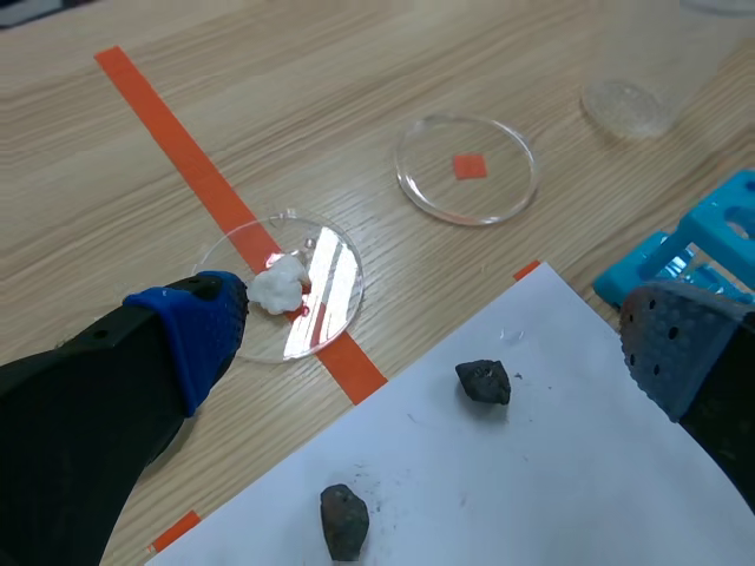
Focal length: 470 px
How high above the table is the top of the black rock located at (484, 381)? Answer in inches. Around 0.8 inches
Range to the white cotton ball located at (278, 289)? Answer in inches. Around 9.2 inches
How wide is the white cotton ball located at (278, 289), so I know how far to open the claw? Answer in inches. Around 1.2 inches
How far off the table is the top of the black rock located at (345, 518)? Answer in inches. Around 0.8 inches
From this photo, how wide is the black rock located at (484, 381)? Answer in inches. Around 0.9 inches
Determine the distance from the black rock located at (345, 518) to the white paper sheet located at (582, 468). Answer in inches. Around 4.4 inches
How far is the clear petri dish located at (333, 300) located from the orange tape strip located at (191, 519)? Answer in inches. Around 4.7 inches
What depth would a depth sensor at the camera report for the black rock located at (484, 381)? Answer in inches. Around 8.4 inches
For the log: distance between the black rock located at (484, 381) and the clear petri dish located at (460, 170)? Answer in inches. Around 5.8 inches
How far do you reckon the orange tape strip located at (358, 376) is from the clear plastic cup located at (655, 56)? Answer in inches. Around 10.2 inches
